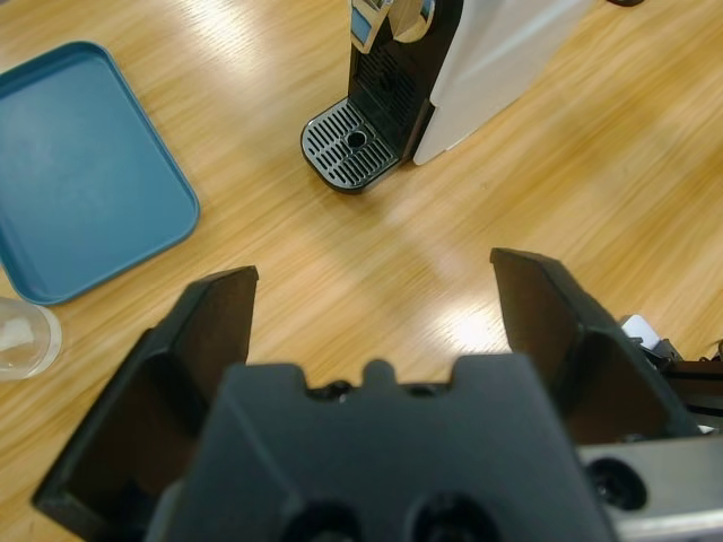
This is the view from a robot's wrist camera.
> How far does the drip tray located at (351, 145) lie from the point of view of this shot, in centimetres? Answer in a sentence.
Along the camera's viewing axis, the drip tray located at (351, 145) is 33 cm out.
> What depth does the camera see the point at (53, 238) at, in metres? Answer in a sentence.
The depth of the point at (53, 238) is 0.30 m.
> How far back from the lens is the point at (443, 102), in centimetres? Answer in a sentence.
The camera sees the point at (443, 102) at a depth of 26 cm.
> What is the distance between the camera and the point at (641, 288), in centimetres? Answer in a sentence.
The point at (641, 288) appears at a camera distance of 38 cm.
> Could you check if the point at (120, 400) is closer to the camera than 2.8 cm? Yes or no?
No
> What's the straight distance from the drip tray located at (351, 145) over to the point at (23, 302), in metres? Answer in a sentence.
Going straight from the drip tray located at (351, 145) to the point at (23, 302) covers 0.31 m.
